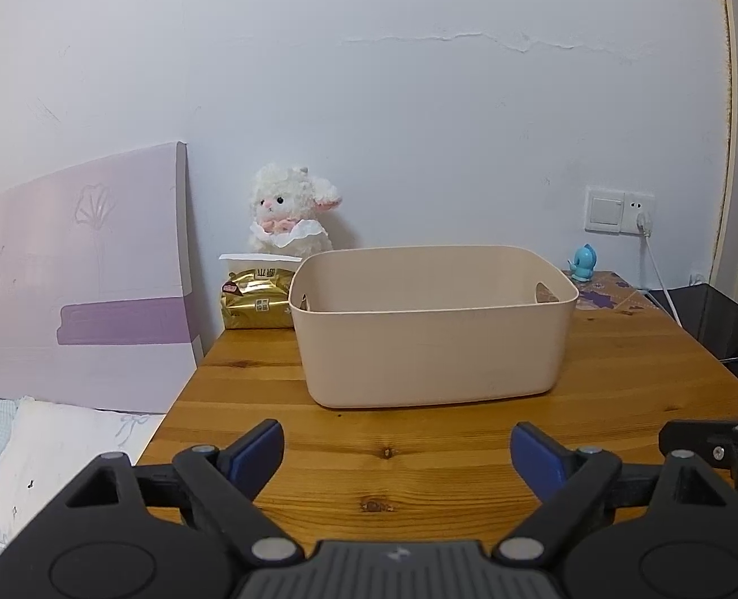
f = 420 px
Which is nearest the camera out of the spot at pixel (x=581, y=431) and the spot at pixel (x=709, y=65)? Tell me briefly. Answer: Going with the spot at pixel (x=581, y=431).
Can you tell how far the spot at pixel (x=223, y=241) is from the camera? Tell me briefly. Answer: Looks like 0.816 m.
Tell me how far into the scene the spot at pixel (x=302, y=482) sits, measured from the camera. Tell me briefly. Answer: The spot at pixel (x=302, y=482) sits about 0.339 m away.
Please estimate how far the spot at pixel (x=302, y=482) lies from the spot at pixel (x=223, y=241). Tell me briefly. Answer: Around 0.599 m.
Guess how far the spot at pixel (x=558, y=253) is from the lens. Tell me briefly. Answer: Around 0.801 m.
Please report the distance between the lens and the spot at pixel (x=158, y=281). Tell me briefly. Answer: It's 0.742 m away.
